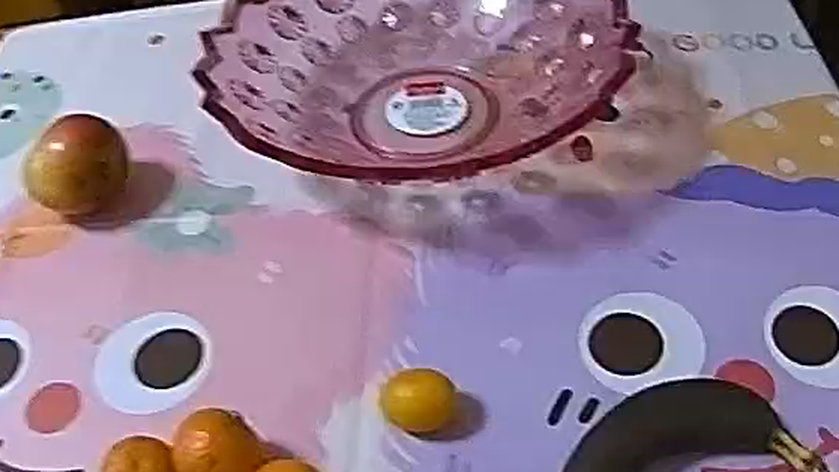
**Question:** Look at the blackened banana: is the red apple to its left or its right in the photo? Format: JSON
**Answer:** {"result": "left"}

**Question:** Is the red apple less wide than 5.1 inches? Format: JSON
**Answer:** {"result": true}

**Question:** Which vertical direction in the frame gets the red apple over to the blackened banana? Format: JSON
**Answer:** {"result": "down"}

